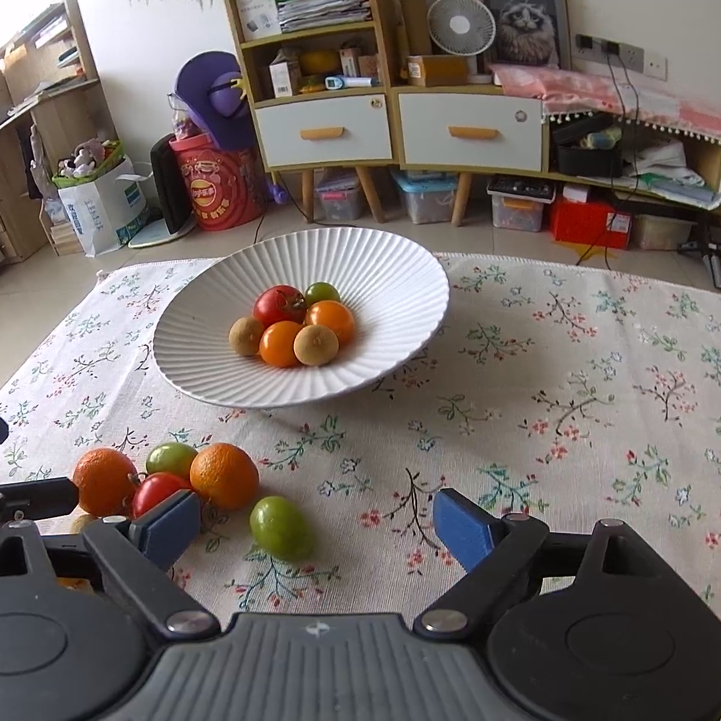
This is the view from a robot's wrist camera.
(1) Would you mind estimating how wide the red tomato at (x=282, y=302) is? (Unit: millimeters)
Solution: Close to 37 millimeters.
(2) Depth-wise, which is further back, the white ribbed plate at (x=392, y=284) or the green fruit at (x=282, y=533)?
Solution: The more distant is the white ribbed plate.
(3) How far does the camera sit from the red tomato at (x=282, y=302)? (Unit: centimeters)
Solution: Roughly 28.9 centimeters.
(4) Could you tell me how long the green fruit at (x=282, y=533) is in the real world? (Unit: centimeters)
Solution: It's about 3.5 centimeters long.
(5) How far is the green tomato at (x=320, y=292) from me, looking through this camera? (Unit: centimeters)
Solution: Somewhere near 30.6 centimeters.
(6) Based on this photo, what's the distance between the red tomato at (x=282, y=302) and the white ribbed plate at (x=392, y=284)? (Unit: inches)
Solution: About 3.2 inches, straight-line.
